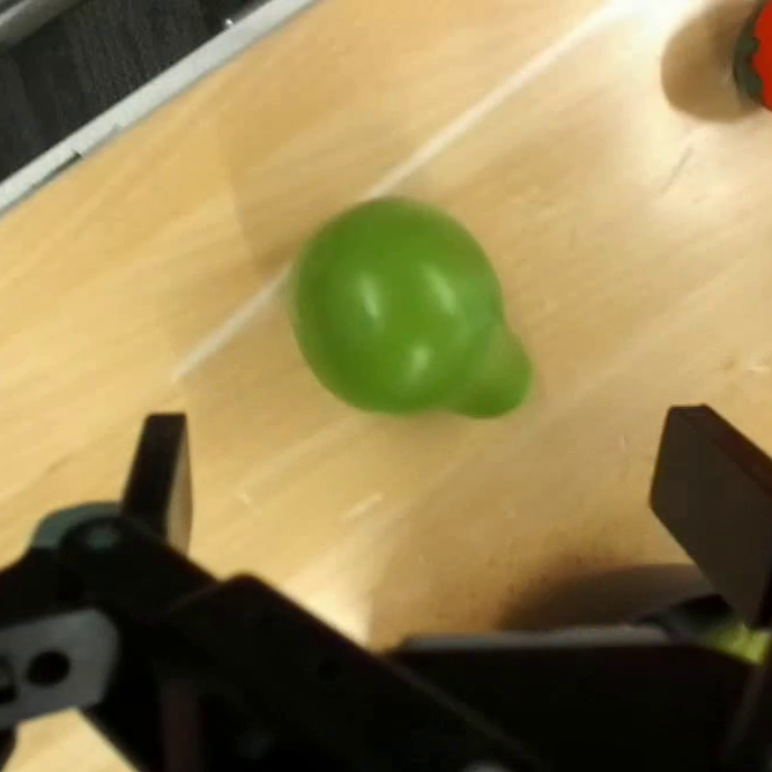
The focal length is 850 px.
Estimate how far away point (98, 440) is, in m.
0.297
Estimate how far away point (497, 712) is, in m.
0.084
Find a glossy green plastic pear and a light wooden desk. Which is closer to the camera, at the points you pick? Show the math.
Glossy green plastic pear: at (395, 305), depth ≈ 22.9 cm
Light wooden desk: at (80, 336), depth ≈ 28.8 cm
Comparison: 22.9 < 28.8
Closer: glossy green plastic pear
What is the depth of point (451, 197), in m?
0.298
